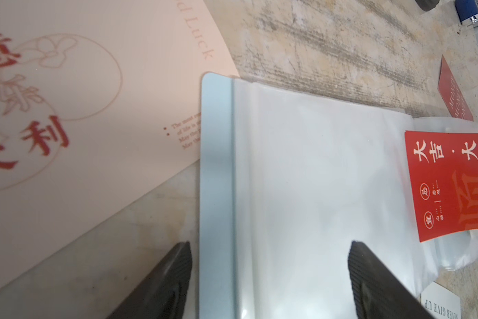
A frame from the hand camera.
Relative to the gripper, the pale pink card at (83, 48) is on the left.
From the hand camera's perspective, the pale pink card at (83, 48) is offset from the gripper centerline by 7.3 cm up.
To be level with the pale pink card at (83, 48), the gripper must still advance 3.2 cm.
